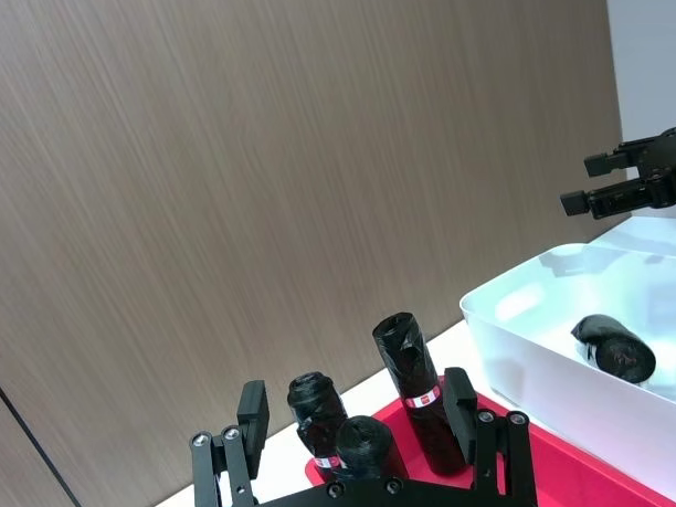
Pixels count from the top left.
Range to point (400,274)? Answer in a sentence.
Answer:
Point (400,274) lies at roughly 63.0 cm from the camera.
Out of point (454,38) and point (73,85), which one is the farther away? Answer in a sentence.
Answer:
Between point (454,38) and point (73,85), the more distant from the lens is point (454,38).
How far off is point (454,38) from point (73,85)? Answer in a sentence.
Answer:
The distance of point (73,85) from point (454,38) is about 48.9 cm.
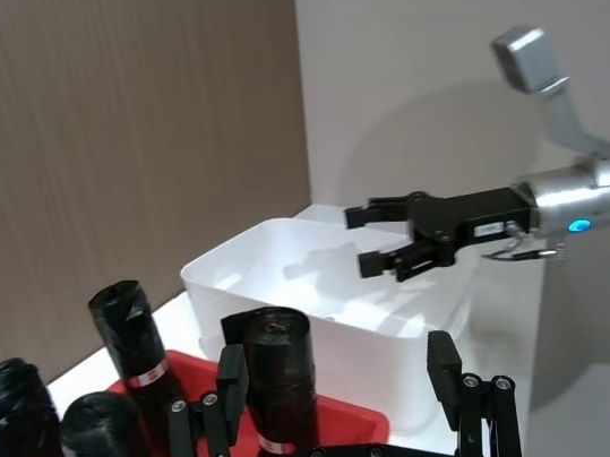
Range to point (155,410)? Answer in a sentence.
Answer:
Point (155,410) lies at roughly 38.4 cm from the camera.
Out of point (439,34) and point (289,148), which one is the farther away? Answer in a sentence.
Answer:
Between point (439,34) and point (289,148), the more distant from the lens is point (289,148).
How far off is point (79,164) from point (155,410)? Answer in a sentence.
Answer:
The distance of point (155,410) from point (79,164) is about 30.3 cm.
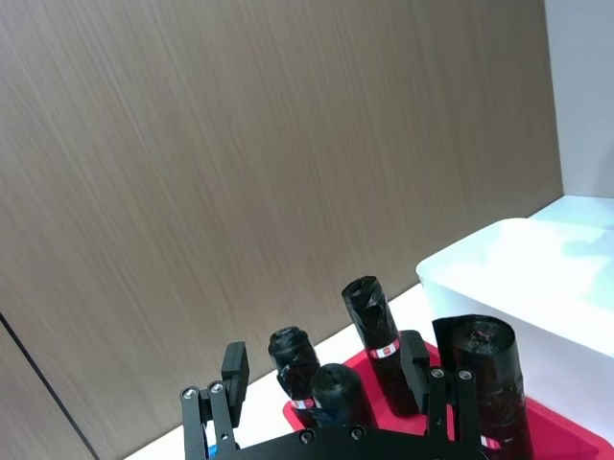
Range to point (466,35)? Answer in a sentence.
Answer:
Point (466,35) lies at roughly 66.4 cm from the camera.
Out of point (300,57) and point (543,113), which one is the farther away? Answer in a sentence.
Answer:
Between point (300,57) and point (543,113), the more distant from the lens is point (543,113).
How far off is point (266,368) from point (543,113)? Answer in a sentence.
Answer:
The distance of point (543,113) from point (266,368) is about 74.4 cm.
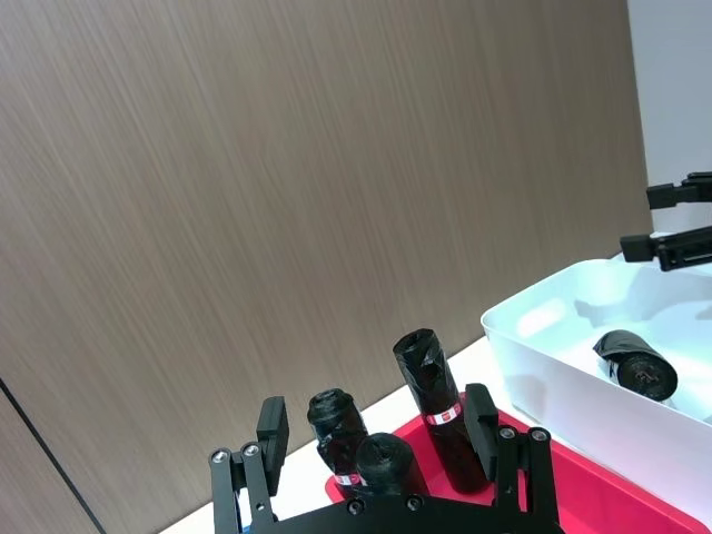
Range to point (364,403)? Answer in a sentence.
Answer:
Point (364,403) lies at roughly 61.3 cm from the camera.
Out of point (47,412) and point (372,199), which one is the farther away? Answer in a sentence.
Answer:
Between point (47,412) and point (372,199), the more distant from the lens is point (372,199).
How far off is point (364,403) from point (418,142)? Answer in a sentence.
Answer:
The distance of point (418,142) from point (364,403) is about 36.8 cm.
